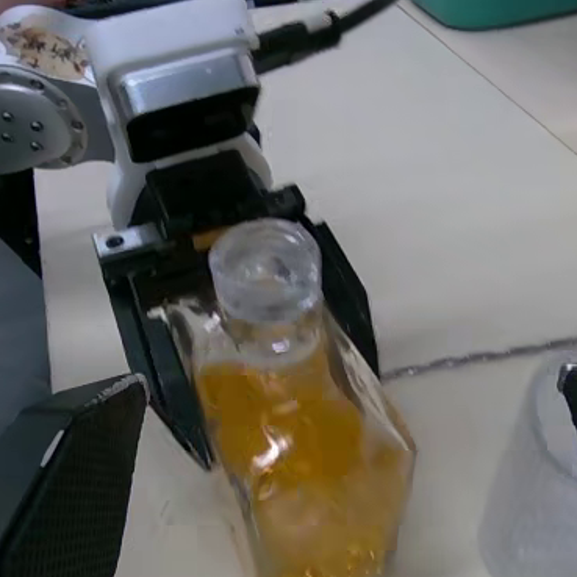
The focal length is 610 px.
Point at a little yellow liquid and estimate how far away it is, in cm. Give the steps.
Position in the image: (322, 474)
Edges: (248, 499), (406, 449)
Span in pixels = sqrt((406 - 248)**2 + (499 - 449)**2) = 166 px
Physical span ~ 5.0 cm
Distance from the camera = focal length * physical span / span in pixels = 610 * 5.0 / 166 = 18.4 cm
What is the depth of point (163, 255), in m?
0.21
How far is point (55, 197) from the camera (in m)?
0.44
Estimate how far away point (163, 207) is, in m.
0.21
